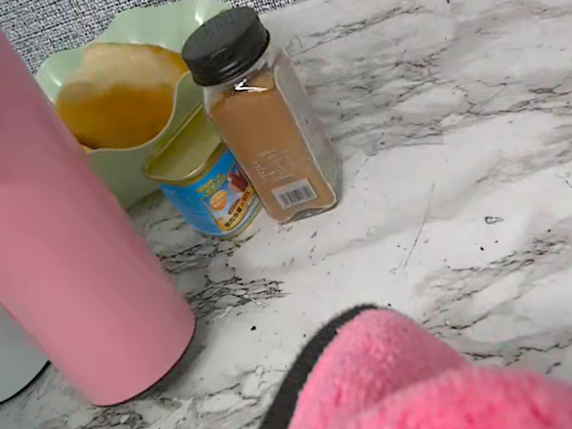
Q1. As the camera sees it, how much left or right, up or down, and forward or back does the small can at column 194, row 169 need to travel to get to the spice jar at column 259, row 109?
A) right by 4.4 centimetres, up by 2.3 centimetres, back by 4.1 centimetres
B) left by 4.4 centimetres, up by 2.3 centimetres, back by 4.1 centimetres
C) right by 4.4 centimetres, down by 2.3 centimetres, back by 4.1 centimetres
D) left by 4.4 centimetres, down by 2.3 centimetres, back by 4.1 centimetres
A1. A

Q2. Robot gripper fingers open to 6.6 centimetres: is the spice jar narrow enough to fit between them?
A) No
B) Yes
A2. B

